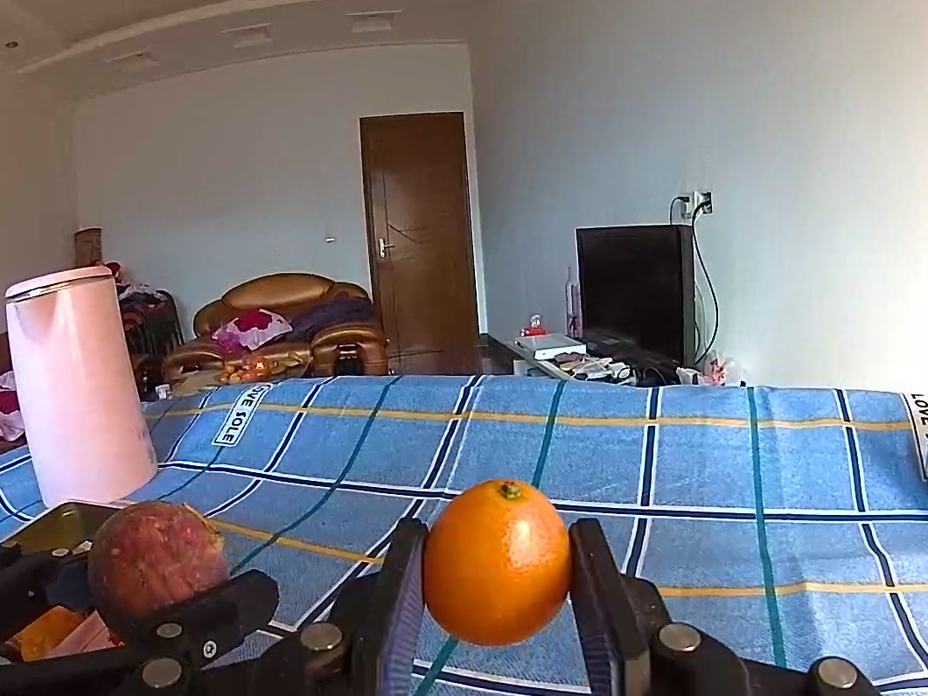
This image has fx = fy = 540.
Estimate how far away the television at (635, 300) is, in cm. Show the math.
Real span ≈ 43.3 cm
Edges: (634, 226), (636, 350)
Span in pixels = √((636 − 634)² + (350 − 226)²) = 124 px
Depth = focal length × real span / span in pixels = 540 × 43.3 / 124 = 188.6 cm
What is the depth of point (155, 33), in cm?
260.2
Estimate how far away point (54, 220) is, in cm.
304.4
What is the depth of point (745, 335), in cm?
151.0
